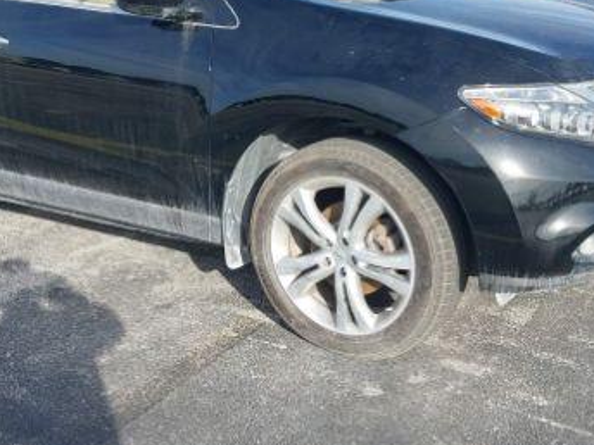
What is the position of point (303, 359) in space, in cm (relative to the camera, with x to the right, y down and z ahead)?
(2, 51, 343)

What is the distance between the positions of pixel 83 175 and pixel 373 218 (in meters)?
1.39

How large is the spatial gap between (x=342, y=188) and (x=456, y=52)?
63 centimetres

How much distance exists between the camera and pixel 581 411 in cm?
307

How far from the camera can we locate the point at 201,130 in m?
3.54

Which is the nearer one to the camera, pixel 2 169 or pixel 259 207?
pixel 259 207

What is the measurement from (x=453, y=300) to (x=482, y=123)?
0.64 meters

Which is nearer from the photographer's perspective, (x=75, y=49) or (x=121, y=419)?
(x=121, y=419)

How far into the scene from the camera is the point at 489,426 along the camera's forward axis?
298cm

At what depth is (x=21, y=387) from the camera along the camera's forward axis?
3228mm

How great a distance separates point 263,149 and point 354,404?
3.38 feet

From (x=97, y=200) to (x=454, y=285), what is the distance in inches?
64.2

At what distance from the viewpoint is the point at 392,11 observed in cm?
336

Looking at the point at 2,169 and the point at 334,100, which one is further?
the point at 2,169

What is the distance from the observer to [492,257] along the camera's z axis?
10.3 ft

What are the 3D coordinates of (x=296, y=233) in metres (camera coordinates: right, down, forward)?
(0.00, 0.04, 3.55)

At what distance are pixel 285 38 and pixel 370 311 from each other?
40.9 inches

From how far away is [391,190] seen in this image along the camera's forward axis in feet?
10.4

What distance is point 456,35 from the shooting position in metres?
3.18

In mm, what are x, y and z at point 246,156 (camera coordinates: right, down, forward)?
(-194, -253, 3500)

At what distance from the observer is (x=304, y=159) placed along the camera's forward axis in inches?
131
